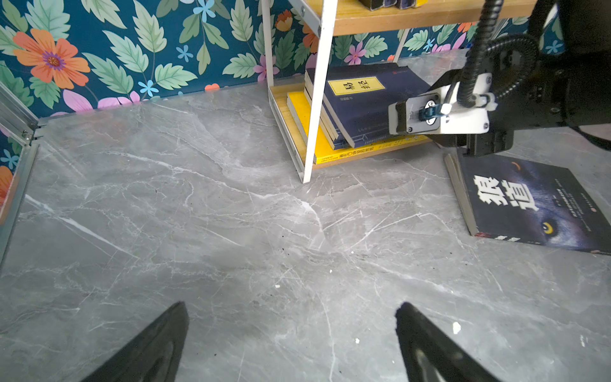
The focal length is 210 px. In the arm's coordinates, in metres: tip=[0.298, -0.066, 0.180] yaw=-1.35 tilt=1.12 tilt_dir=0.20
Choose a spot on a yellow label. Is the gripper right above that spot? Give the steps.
Yellow label: pixel (366, 84)
Going straight down, the gripper lands at: (288, 344)
Error right in the picture ≈ 0.114 m
Error up in the picture ≈ 0.315 m
Picture right, in the arm's axes = (cos(yaw), sin(yaw)) = (cos(-1.35), sin(-1.35)) = (0.219, -0.976)
Picture up, in the arm's axes = (-sin(yaw), cos(yaw)) = (0.976, 0.219)
Move = error right × picture right + error up × picture up = 0.114 × (0.219, -0.976) + 0.315 × (0.976, 0.219) = (0.332, -0.042) m
Goal = tip + move = (0.298, -0.066) + (0.332, -0.042) = (0.630, -0.108) m
Distance to move = √(0.332² + (-0.042)²) = 0.335 m
Lined up (within 0.02 m)? 0.335 ≥ 0.02, so no
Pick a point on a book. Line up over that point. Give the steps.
Book: pixel (523, 201)
Going straight down, the gripper lands at: (288, 344)
Error right in the picture ≈ 0.369 m
Error up in the picture ≈ 0.179 m
Picture right, in the arm's axes = (cos(yaw), sin(yaw)) = (cos(-1.35), sin(-1.35)) = (0.219, -0.976)
Picture up, in the arm's axes = (-sin(yaw), cos(yaw)) = (0.976, 0.219)
Move = error right × picture right + error up × picture up = 0.369 × (0.219, -0.976) + 0.179 × (0.976, 0.219) = (0.256, -0.321) m
Goal = tip + move = (0.298, -0.066) + (0.256, -0.321) = (0.554, -0.387) m
Distance to move = √(0.256² + (-0.321)²) = 0.411 m
Already lined up (within 0.02 m)? 0.411 ≥ 0.02, so no
